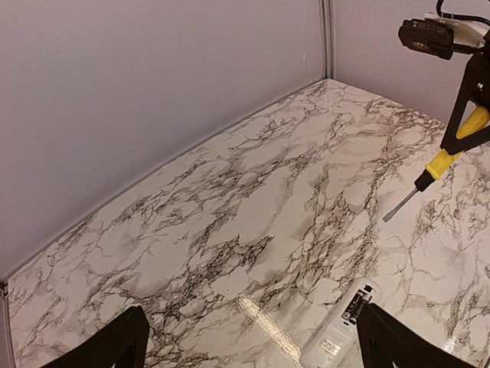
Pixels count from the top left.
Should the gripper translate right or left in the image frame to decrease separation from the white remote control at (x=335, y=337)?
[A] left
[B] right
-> [B] right
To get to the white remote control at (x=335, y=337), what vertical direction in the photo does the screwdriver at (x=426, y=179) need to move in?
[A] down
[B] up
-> [A] down
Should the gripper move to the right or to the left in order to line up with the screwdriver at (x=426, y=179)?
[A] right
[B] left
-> [A] right
